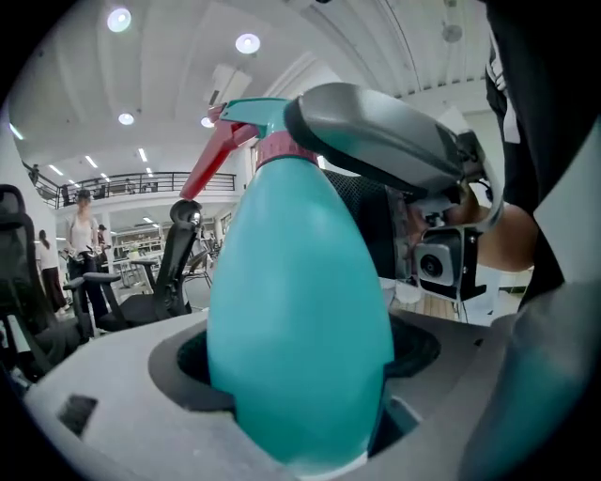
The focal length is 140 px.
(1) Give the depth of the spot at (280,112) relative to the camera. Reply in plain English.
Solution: The spot at (280,112) is at a depth of 8.5 cm.
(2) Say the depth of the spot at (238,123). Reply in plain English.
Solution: The spot at (238,123) lies at roughly 9.3 cm from the camera.
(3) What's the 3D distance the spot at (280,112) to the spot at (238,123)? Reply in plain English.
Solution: The Euclidean distance from the spot at (280,112) to the spot at (238,123) measures 3.7 cm.
